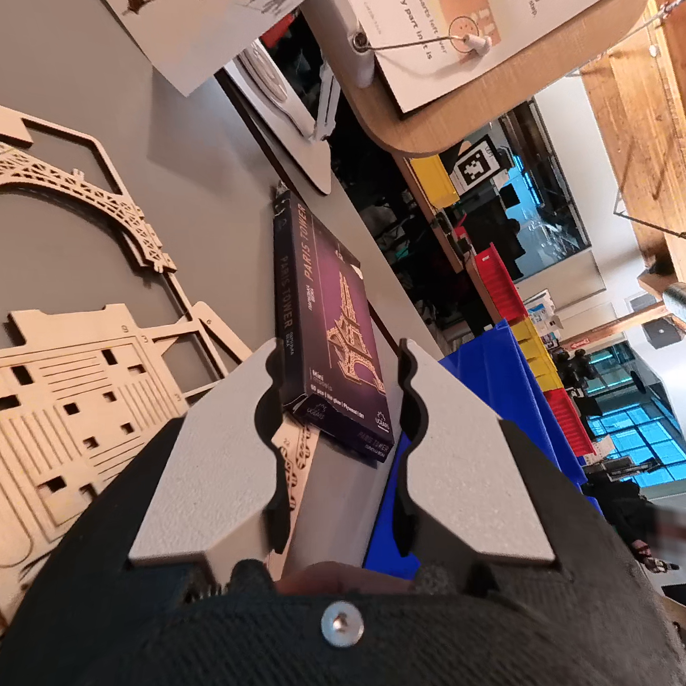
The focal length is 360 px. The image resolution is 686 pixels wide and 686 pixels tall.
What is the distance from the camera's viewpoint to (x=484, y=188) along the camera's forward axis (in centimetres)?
263.5

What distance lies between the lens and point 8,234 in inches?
4.45

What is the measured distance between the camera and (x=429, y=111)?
0.269 meters

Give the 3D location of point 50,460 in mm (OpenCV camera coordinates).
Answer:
(-75, 30, 89)

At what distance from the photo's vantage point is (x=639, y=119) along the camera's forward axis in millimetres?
5153

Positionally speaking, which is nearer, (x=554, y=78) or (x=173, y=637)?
(x=173, y=637)

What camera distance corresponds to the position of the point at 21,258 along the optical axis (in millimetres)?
113

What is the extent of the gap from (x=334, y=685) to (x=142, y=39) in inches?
11.93

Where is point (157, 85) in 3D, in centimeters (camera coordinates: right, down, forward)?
(-10.8, -14.7, 22.3)

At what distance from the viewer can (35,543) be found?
79mm

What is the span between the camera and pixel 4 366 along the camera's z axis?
0.091 metres

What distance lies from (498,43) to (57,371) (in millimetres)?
332

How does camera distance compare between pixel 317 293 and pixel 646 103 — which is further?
pixel 646 103

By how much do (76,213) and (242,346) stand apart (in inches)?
3.10

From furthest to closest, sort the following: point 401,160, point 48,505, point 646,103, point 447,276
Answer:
point 646,103, point 447,276, point 401,160, point 48,505

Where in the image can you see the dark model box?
[330, 330]

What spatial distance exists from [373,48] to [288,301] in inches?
6.82

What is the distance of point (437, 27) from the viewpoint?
0.859 feet
